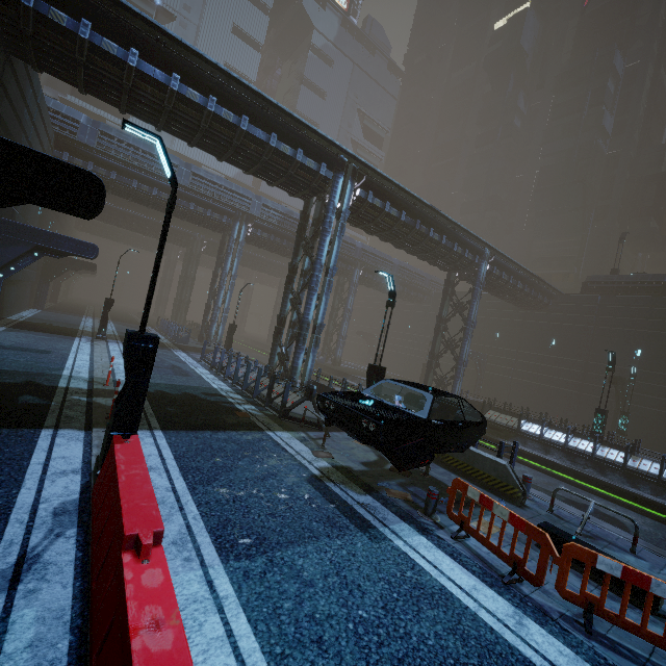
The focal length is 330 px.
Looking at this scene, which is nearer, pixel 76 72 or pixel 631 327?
pixel 76 72

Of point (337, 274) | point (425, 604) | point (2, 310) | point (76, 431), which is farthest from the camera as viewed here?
point (337, 274)

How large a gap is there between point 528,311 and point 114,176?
3800cm

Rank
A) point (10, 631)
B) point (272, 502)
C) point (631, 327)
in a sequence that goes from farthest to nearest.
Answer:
point (631, 327), point (272, 502), point (10, 631)

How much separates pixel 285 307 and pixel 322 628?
16.0m

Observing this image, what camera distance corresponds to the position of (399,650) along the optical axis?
11.7ft

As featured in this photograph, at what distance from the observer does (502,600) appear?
4.72m

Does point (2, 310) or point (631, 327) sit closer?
point (2, 310)

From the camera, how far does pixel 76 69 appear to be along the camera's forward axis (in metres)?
11.2

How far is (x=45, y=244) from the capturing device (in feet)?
47.1

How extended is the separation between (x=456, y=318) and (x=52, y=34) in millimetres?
39156

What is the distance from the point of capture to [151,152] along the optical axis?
79.6 ft

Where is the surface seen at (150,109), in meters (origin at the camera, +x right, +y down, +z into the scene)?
(-7.02, -8.58, 12.80)

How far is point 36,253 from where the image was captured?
14352 mm

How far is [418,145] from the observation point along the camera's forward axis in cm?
7362

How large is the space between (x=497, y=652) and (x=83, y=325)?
2941cm

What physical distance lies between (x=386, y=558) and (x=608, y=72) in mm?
64055

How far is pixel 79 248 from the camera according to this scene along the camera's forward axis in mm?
15055

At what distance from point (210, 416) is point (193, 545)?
230 inches

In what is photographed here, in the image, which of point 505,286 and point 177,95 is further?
point 505,286

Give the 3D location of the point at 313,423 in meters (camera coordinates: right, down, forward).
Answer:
(-0.65, 3.05, 11.27)

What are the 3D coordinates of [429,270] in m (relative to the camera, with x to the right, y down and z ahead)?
(18.50, -12.10, 64.00)

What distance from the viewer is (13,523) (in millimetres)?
4145
